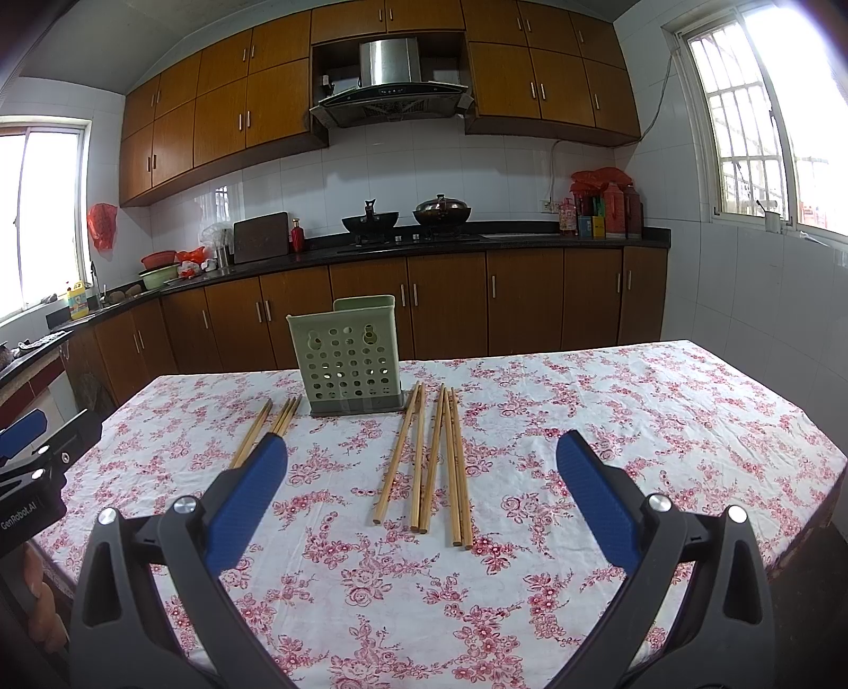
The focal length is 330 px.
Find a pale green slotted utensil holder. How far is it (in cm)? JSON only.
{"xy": [345, 350], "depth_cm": 38.2}
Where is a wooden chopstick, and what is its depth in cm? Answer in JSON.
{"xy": [381, 508], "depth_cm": 25.7}
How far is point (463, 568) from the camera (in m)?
0.197
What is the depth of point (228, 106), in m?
1.264
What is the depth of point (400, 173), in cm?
181.8
